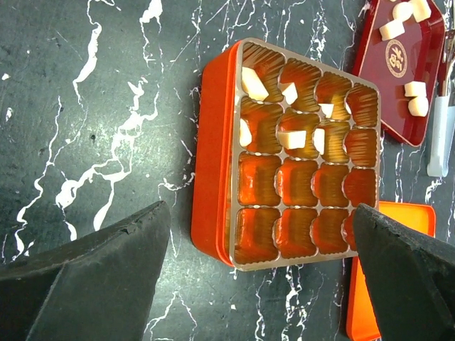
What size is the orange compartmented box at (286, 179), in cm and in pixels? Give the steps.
True size ≈ 17.8 cm
Edges: (280, 265), (296, 54)
Size in the image = √((296 - 280)² + (265 - 54)²) = 212 px
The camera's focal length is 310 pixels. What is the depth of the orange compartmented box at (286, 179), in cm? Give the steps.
Depth = focal length · true size / size in the image = 310 · 17.8 / 212 = 26.0 cm
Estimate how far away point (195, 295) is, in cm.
27.8
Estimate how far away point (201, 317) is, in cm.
28.1
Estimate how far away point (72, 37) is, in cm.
22.2
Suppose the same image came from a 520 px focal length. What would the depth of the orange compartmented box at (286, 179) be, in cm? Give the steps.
Depth = focal length · true size / size in the image = 520 · 17.8 / 212 = 43.7 cm
